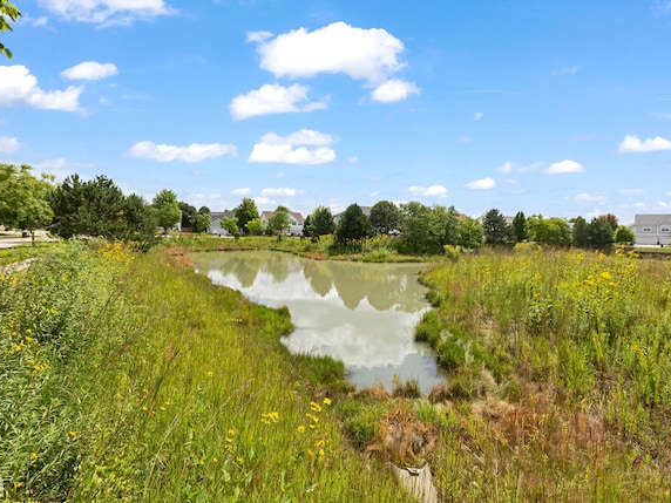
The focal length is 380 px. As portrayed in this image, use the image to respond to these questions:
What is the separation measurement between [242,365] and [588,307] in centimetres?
622

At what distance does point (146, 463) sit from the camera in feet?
7.13

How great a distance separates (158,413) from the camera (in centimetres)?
308

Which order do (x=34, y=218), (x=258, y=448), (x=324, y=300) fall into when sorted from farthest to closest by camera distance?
(x=34, y=218) → (x=324, y=300) → (x=258, y=448)

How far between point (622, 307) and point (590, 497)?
5524 mm

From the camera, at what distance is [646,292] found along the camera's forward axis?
8108mm

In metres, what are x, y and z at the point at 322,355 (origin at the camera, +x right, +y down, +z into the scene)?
(-0.27, 2.15, 7.88)

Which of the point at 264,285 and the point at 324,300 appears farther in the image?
the point at 264,285

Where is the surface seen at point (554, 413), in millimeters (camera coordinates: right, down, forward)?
(2519, 1863, 4362)

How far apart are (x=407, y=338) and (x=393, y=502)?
6.95m

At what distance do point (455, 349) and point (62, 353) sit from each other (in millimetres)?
6459

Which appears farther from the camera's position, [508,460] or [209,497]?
[508,460]

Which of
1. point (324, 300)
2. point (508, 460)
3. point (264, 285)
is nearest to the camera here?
point (508, 460)

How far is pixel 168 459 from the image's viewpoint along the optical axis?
2450mm

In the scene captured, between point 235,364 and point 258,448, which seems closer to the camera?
point 258,448

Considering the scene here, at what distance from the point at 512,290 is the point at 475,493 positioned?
23.7 feet

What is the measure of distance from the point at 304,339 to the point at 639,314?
22.4ft

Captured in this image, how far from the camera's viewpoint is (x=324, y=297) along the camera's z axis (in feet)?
52.0

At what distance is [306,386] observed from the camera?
612cm

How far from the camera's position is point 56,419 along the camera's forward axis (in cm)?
215

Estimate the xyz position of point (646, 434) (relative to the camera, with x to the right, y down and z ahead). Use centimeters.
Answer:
(351, 206, 426)

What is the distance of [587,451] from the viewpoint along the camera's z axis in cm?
363

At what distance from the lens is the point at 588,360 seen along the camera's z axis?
6010 millimetres
